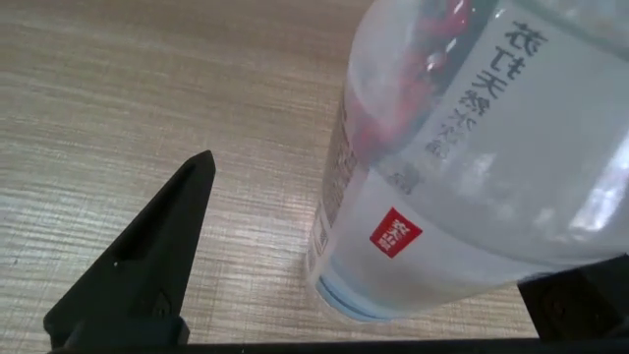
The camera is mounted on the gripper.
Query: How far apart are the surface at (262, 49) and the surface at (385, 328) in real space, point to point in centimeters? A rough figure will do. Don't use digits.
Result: Twenty-two centimetres.
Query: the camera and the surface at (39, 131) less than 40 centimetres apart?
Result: Yes.
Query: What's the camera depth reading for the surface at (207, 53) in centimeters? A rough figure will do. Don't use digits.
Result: Twenty-four centimetres.
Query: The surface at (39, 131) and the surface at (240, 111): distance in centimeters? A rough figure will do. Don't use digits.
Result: Twelve centimetres.
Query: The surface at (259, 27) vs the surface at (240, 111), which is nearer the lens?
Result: The surface at (240, 111).
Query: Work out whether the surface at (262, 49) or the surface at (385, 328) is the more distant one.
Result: The surface at (262, 49).
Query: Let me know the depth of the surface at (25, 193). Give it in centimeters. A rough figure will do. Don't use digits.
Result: Seventeen centimetres.
